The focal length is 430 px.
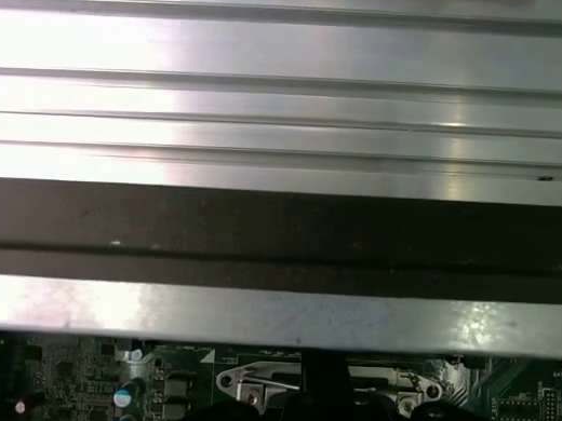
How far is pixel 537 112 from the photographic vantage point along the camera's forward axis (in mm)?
228

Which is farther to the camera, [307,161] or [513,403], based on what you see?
[307,161]

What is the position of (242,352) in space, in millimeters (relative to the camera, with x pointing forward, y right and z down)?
(198, -17, 65)

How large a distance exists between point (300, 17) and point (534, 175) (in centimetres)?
15.5

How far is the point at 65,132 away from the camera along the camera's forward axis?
0.24 m

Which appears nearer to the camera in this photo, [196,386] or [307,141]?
[196,386]

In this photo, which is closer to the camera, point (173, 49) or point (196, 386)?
point (196, 386)

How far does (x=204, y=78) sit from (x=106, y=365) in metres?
0.15

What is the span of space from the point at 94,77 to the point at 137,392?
0.541 feet

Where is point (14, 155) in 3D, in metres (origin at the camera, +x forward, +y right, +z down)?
(0.238, -0.146, -0.030)

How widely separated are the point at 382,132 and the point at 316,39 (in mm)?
62

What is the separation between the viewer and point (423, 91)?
23.1 cm

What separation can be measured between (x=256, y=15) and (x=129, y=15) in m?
0.07

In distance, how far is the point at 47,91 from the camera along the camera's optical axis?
0.24 m

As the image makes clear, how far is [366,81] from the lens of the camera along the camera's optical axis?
23.0cm

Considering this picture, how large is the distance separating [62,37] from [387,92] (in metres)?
0.18

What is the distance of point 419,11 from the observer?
0.746ft

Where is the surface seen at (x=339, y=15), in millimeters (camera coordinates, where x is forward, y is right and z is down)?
(230, 32, -106)

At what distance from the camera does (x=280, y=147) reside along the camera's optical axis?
0.767 feet

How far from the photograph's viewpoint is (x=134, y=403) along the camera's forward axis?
0.20m

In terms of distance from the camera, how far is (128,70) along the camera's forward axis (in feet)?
0.77
